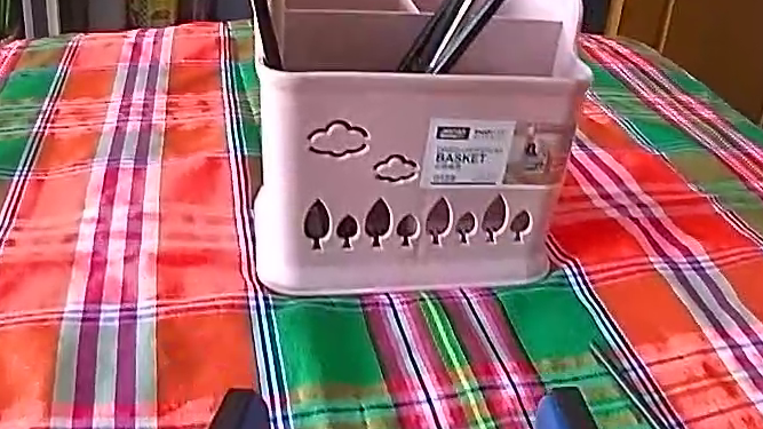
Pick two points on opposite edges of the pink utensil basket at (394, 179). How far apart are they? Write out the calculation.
Actual span: about 13.7 cm
Edges: (261, 121), (574, 128)
Span in the image = sqrt((574 - 261)^2 + (128 - 121)^2) = 313 px
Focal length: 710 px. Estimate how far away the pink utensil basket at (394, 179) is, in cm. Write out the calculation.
Distance from the camera = focal length * actual span / span in the image = 710 * 13.7 / 313 = 31.1 cm
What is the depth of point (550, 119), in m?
0.304
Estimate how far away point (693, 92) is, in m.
0.624
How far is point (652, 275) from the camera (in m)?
0.360
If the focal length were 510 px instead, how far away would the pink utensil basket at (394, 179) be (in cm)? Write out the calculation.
Distance from the camera = focal length * actual span / span in the image = 510 * 13.7 / 313 = 22.3 cm
